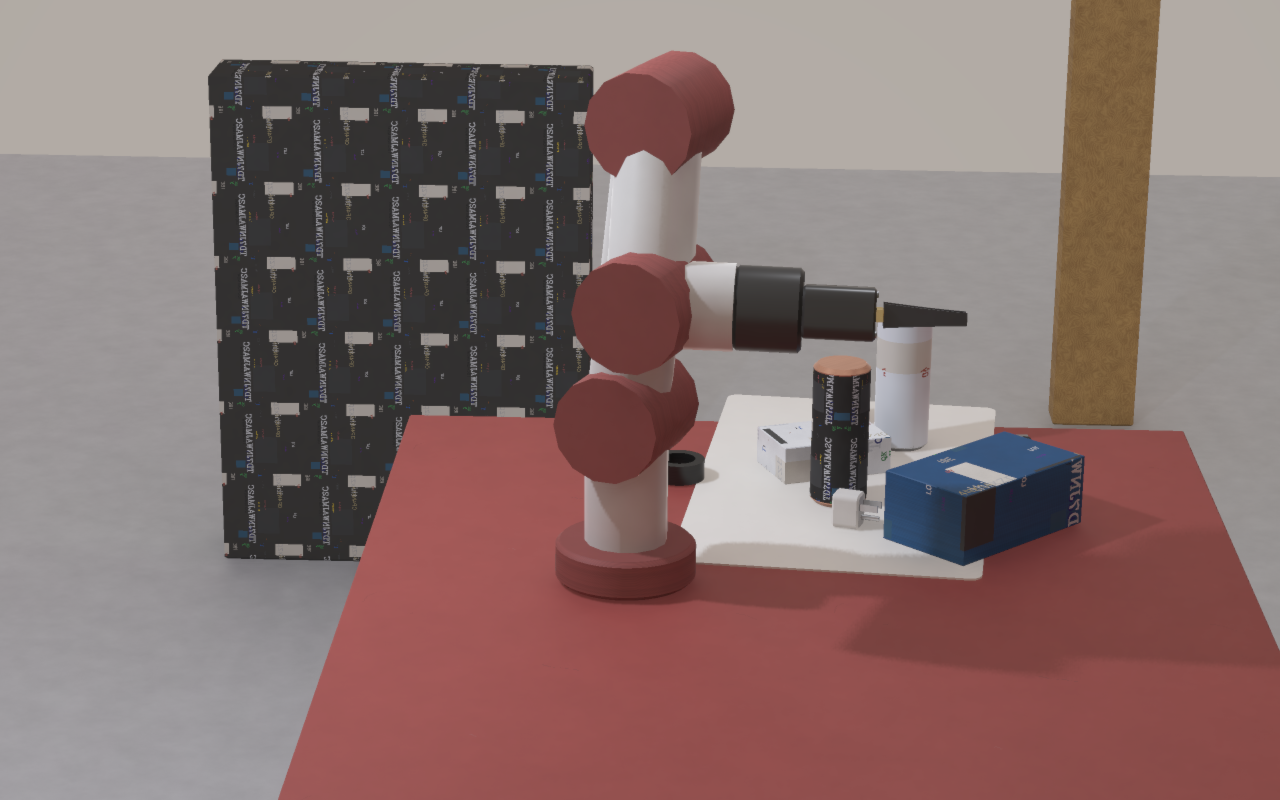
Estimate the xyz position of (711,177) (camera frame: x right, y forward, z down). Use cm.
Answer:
(17.3, 719.9, -53.9)

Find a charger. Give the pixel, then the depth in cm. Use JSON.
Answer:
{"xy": [852, 508], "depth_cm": 268.8}

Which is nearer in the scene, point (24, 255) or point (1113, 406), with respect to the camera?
point (1113, 406)

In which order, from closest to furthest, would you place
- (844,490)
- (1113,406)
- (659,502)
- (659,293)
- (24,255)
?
(659,293), (659,502), (844,490), (1113,406), (24,255)

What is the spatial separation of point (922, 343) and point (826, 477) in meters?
0.21

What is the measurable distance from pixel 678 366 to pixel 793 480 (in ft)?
1.00

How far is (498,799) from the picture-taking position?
7.091ft

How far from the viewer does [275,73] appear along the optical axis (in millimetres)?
4494

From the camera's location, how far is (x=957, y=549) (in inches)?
102.86

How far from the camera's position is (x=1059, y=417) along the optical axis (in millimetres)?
5412

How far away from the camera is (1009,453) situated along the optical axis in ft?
8.87

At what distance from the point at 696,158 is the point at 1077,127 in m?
2.93

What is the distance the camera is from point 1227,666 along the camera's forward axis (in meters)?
2.41

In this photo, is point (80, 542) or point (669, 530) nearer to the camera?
point (669, 530)

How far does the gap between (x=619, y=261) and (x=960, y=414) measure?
2.463 ft

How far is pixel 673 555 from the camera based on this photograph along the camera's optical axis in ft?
8.31

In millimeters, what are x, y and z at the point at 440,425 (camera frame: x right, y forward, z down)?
(-200, 2974, 26)

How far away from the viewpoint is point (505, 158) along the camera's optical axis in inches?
177.66
